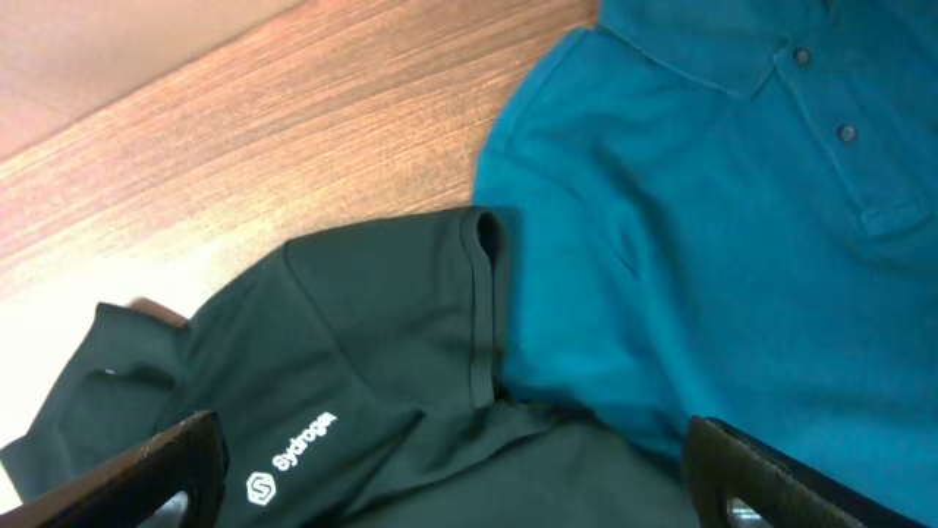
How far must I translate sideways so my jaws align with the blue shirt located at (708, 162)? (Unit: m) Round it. It's 0.17m to the right.
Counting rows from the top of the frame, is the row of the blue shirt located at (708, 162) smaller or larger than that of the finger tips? The row number is smaller for the blue shirt located at (708, 162).
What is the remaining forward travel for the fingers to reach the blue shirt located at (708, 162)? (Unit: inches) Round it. The blue shirt located at (708, 162) is 10in ahead.
